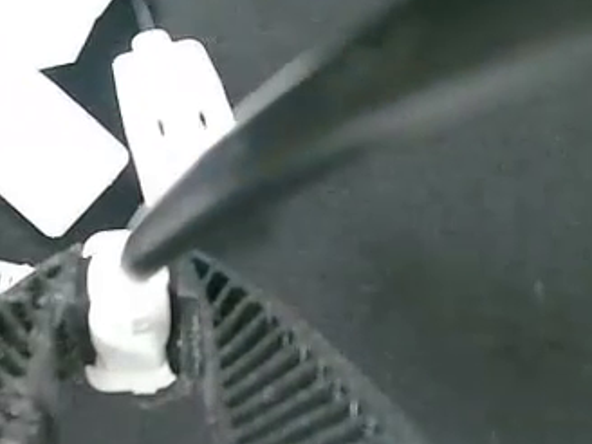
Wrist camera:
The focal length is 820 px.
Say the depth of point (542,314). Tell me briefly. Roughly 25.3 centimeters.
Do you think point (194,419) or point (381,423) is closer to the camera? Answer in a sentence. That would be point (381,423).
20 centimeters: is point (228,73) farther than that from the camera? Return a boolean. True
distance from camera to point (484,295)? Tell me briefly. Close to 25.1 centimeters.
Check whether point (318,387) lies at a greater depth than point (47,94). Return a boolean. False
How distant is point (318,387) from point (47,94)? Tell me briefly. approx 14.8 centimeters
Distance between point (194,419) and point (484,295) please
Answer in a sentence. It comes to 9.2 centimeters.
